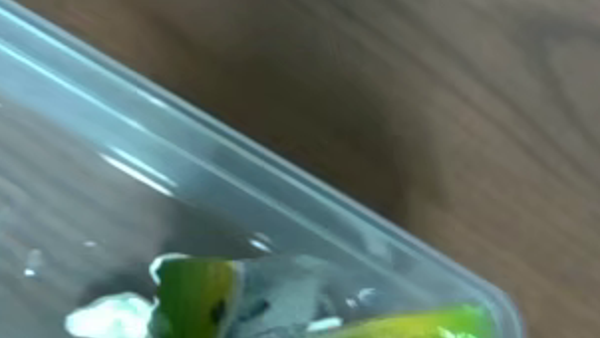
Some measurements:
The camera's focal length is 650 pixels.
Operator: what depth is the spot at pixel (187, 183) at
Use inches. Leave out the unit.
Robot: 11.6
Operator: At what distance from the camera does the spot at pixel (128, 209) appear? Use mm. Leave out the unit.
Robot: 284
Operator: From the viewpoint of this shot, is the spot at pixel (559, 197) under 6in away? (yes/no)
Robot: no
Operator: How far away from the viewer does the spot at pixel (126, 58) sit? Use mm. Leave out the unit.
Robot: 297
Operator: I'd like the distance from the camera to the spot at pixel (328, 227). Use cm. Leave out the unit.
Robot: 31.2
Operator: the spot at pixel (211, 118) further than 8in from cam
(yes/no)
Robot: yes
